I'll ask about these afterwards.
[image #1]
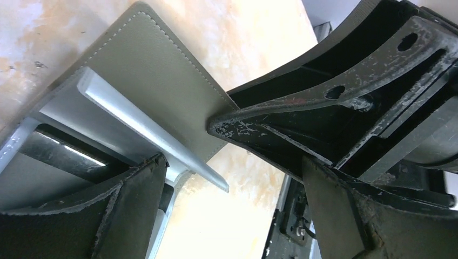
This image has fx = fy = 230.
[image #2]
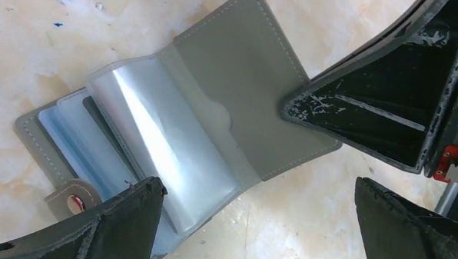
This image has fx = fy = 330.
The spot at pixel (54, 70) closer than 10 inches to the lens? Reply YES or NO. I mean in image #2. YES
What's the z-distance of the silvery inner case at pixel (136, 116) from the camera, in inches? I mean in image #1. about 3.9 inches
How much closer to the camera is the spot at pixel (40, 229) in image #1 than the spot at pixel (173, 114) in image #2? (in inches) 5.4 inches
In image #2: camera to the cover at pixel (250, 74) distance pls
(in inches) about 7.5 inches
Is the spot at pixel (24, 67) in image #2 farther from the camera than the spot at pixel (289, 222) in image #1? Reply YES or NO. NO
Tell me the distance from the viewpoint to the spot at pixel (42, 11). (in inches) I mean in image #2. about 7.5 inches
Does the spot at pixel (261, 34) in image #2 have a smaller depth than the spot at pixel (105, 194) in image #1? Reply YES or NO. NO
